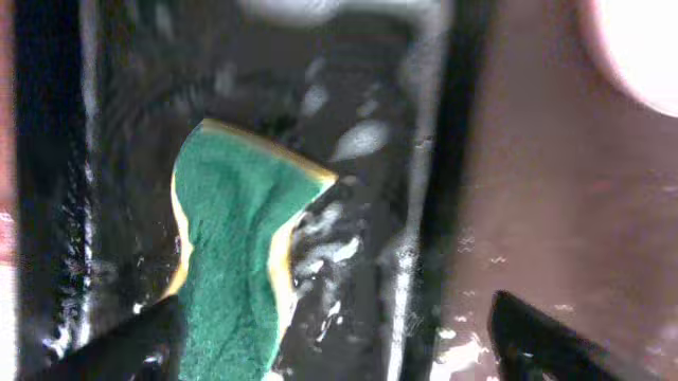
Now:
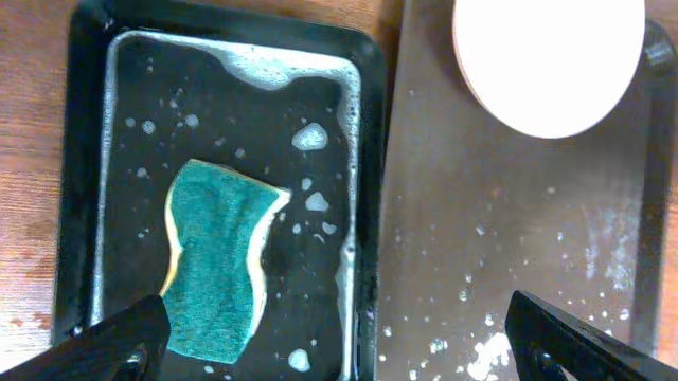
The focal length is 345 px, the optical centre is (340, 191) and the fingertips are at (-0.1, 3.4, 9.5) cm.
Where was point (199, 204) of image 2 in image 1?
[214, 190]
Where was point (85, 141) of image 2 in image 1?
[52, 88]
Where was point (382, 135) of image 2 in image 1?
[470, 105]
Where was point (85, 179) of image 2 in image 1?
[54, 138]
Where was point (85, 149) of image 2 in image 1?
[51, 100]
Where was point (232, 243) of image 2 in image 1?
[252, 242]
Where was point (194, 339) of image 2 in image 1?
[203, 363]
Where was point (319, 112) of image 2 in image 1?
[378, 65]
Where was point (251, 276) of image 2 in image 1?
[274, 284]
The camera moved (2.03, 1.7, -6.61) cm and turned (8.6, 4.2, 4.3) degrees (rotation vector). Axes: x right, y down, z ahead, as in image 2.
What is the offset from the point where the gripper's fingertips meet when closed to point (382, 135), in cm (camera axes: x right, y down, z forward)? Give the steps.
Same point in image 1: (470, 105)
Lens distortion: small
Without the rotation = (470, 105) rotated by (-8.6, -4.2, -4.3) degrees = (434, 152)
Parallax in x = 434 - 382 = 52 px
Pixels from centre = 434 - 340 = 94 px
Depth = (focal length · move right - pixels from centre · move ahead) / parallax = (345 · 2.03 - 94 · (-6.61)) / 52 = (700.35 - (-621.34)) / 52 = 1321.69 / 52 = 25.4 cm
Right of the camera = (x - centre x) · depth / focal length = (382 - 340) · 25.4 / 345 = 3.1 cm
Down from the camera = (y - centre y) · depth / focal length = (135 - 191) · 25.4 / 345 = -4.1 cm
From the fingertips = (right, down, depth) - fingertips = (3.1, -4.1, 25.4) - (-0.1, 3.4, 9.5) = (3.2, -7.5, 15.9) cm
Is that point where the fingertips would close? no
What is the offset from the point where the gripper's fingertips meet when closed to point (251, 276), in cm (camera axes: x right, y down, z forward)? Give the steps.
Same point in image 1: (274, 284)
Lens distortion: small
Without the rotation = (274, 284) rotated by (-8.6, -4.2, -4.3) degrees = (253, 351)
Parallax in y = 351 - 276 = 75 px
Pixels from centre = 351 - 191 = 160 px
Depth = (focal length · move down - pixels from centre · move ahead) / parallax = (345 · 1.7 - 160 · (-6.61)) / 75 = (586.5 - (-1057.6)) / 75 = 1644.1 / 75 = 21.9 cm
Right of the camera = (x - centre x) · depth / focal length = (251 - 340) · 21.9 / 345 = -5.6 cm
Down from the camera = (y - centre y) · depth / focal length = (276 - 191) · 21.9 / 345 = 5.4 cm
From the fingertips = (right, down, depth) - fingertips = (-5.6, 5.4, 21.9) - (-0.1, 3.4, 9.5) = (-5.5, 2.0, 12.4) cm
Is that point where the fingertips would close? no
